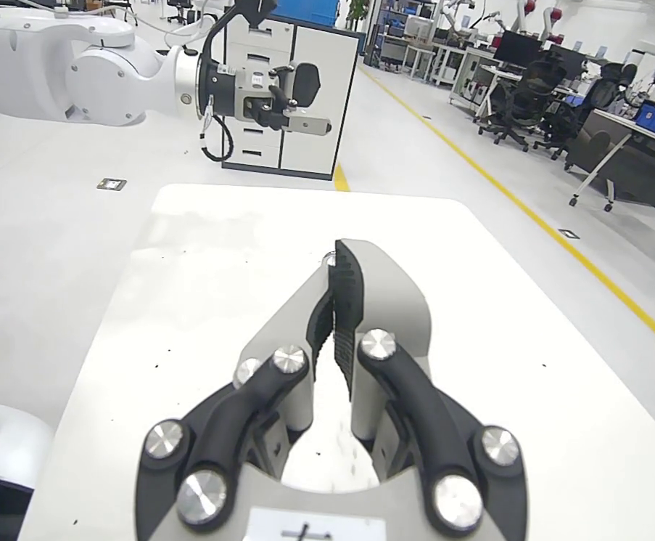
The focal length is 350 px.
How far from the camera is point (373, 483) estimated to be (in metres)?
0.277

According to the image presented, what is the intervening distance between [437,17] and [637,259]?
195.21 inches

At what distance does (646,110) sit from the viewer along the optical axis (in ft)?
7.572

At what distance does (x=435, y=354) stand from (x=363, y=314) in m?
0.323

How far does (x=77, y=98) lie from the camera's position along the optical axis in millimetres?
341

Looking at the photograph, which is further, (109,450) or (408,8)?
(408,8)

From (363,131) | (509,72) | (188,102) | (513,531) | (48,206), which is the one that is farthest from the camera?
(509,72)

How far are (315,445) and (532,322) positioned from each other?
1.098ft

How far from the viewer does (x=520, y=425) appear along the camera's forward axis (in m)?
0.338

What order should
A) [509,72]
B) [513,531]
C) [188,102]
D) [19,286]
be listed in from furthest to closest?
1. [509,72]
2. [19,286]
3. [188,102]
4. [513,531]

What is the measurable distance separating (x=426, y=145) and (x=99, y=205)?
2.924 meters

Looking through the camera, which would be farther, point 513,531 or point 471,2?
point 471,2

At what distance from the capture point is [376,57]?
5.774 meters

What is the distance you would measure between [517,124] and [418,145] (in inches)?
60.91

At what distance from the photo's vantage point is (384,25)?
17.933ft

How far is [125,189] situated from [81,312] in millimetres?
954

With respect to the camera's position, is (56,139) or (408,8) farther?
(408,8)

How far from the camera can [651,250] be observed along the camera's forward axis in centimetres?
231.4

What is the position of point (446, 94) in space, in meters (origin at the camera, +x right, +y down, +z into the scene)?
(2.018, -2.931, 5.745)

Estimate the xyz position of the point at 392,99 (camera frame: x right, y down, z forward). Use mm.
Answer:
(933, -2385, 4817)

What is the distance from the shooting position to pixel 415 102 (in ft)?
16.204

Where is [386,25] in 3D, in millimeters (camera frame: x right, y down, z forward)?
(990, -3936, 5462)

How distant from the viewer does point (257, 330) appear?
389mm
